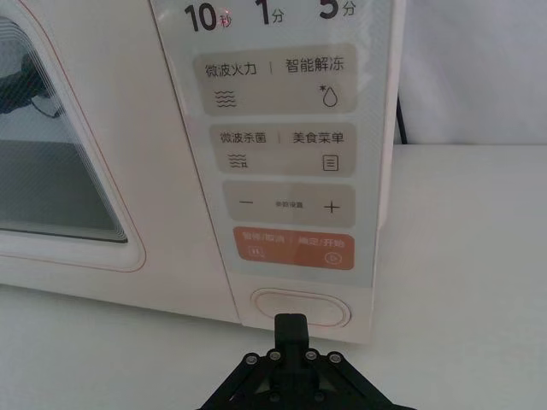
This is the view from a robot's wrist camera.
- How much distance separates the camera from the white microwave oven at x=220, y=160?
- 143 millimeters
